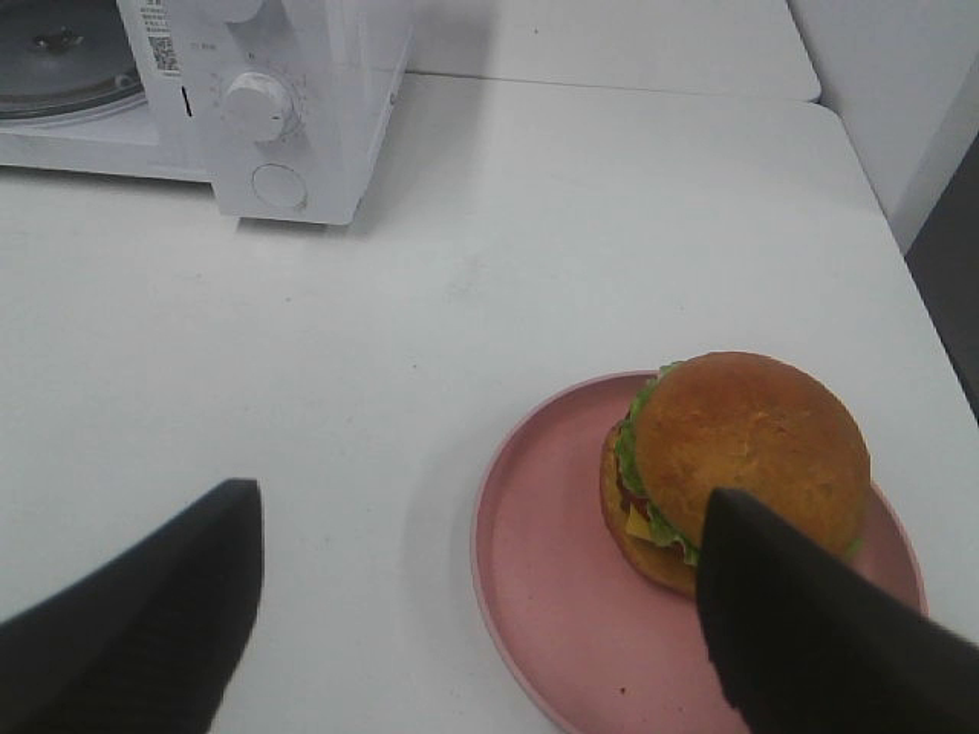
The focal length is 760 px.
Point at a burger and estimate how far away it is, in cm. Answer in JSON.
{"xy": [742, 468], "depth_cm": 30.6}
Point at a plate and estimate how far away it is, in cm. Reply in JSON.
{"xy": [536, 535], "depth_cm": 38.0}
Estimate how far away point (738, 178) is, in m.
0.602
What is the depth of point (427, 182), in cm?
58.7
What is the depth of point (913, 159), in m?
0.546
